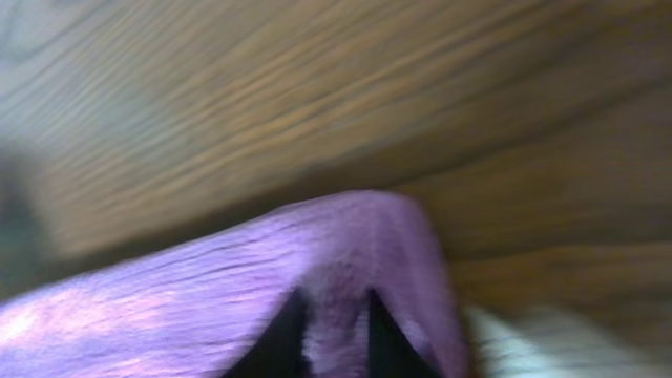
To be level with the purple cloth at pixel (164, 315), the gripper must still advance 5.1 centimeters.
Relative to the end effector, the purple cloth at pixel (164, 315) falls on the left.
